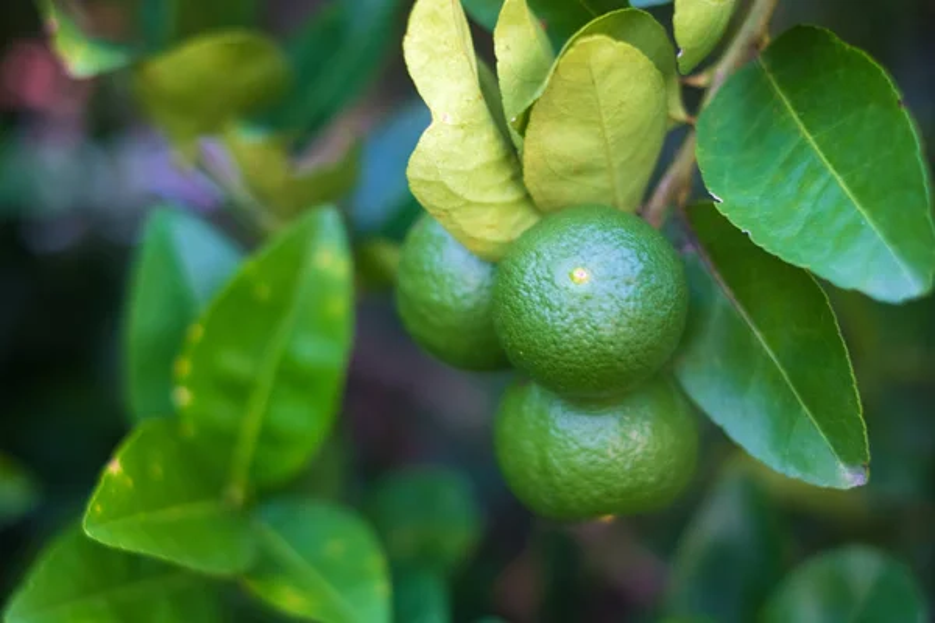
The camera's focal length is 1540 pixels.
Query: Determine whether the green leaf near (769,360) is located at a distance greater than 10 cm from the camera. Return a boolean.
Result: true
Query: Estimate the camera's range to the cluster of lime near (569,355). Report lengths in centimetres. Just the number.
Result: 32
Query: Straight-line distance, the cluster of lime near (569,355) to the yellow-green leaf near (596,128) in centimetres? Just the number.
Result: 5
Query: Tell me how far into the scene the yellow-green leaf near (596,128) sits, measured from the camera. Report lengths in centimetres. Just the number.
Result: 32
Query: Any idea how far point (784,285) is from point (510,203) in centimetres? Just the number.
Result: 6
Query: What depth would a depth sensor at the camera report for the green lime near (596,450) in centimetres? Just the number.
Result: 33
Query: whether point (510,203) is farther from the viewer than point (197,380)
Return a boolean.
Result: false
